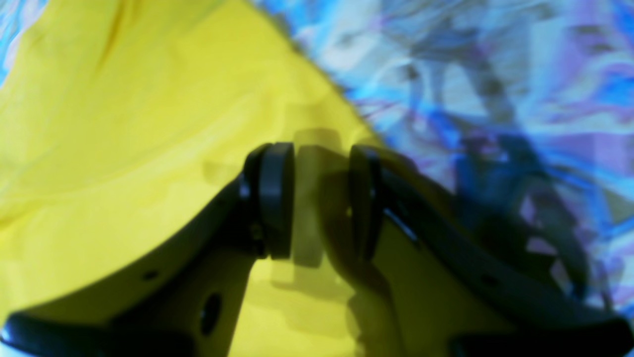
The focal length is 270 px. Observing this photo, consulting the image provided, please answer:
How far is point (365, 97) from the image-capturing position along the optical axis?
0.123 meters

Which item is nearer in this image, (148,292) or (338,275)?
(148,292)

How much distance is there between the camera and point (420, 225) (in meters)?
0.071

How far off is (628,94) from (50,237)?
293mm

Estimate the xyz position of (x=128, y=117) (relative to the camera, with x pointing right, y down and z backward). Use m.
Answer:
(-0.110, -0.036, -0.156)

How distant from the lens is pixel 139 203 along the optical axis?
0.152 meters

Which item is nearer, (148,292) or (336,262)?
(148,292)

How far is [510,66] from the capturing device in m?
0.109

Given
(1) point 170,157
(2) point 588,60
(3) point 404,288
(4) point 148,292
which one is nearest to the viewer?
(4) point 148,292

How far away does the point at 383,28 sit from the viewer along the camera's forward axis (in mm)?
122

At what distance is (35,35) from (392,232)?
26.1 cm

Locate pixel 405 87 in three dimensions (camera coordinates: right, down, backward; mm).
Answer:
(39, -40, -119)

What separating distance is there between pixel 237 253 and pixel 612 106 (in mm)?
145

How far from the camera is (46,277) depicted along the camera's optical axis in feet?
0.505

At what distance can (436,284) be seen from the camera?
62 millimetres

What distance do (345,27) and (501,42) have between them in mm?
66

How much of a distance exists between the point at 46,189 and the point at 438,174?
231mm

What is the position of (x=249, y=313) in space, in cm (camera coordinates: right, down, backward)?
(-3.3, 6.5, -13.2)

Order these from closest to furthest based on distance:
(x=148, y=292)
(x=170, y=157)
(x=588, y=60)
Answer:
(x=148, y=292) < (x=588, y=60) < (x=170, y=157)

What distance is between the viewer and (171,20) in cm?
15.2

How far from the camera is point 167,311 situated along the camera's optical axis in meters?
0.053

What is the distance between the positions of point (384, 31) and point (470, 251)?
0.102m

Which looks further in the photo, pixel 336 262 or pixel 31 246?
pixel 31 246
